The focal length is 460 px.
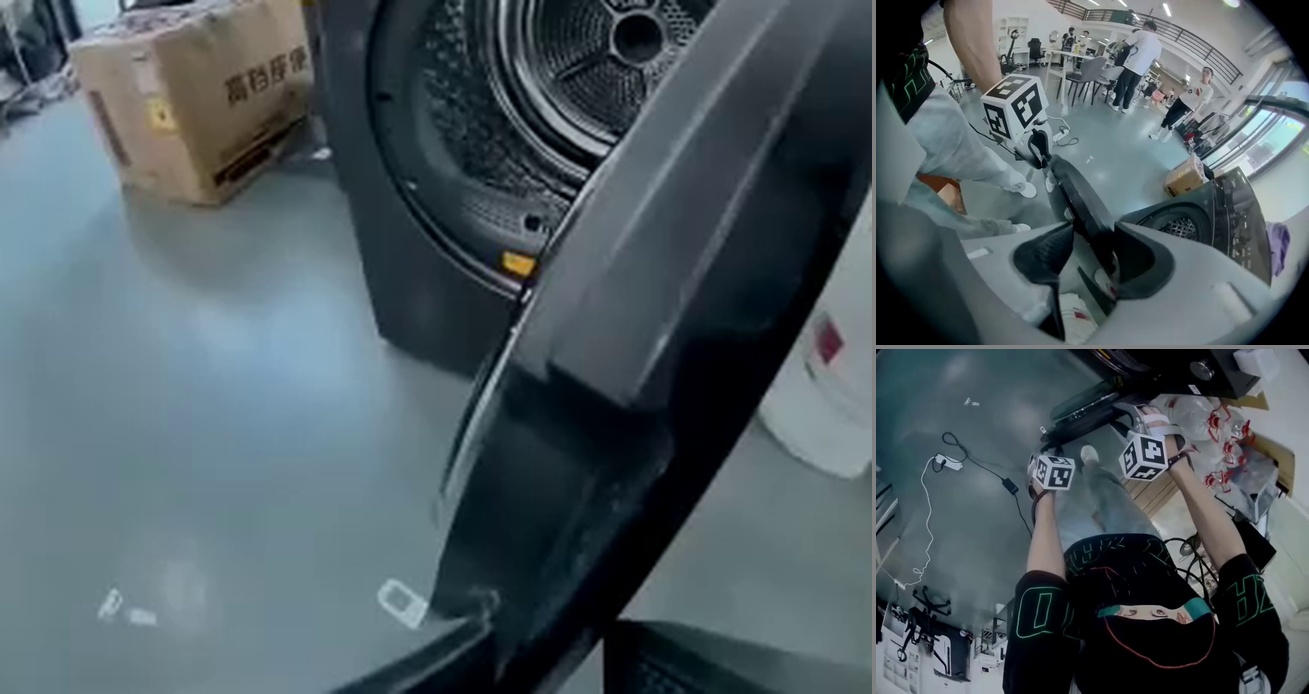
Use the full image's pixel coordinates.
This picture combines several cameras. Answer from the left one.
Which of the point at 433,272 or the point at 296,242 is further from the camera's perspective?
the point at 296,242

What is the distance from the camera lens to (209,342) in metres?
0.959

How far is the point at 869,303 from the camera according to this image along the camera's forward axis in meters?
0.493

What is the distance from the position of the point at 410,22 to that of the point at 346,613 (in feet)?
2.440

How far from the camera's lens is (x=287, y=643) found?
1.910ft

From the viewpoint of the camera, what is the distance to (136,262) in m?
1.153

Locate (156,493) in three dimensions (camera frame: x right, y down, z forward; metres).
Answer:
(-0.485, 0.236, 0.741)

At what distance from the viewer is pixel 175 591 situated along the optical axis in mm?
634

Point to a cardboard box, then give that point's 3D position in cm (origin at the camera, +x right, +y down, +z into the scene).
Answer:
[209,83], at (-59.2, -66.2, 109.7)

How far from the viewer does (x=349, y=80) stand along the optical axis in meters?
0.536

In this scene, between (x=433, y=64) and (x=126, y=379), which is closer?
(x=433, y=64)

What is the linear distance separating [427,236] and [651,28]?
558 millimetres

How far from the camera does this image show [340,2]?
0.467 meters

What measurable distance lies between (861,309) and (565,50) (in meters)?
0.705

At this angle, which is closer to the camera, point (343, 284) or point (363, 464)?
point (363, 464)

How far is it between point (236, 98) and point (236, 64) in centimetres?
8.7

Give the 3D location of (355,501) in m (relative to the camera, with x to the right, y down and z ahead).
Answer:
(-0.134, 0.241, 0.721)

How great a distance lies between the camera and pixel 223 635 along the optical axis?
593 mm
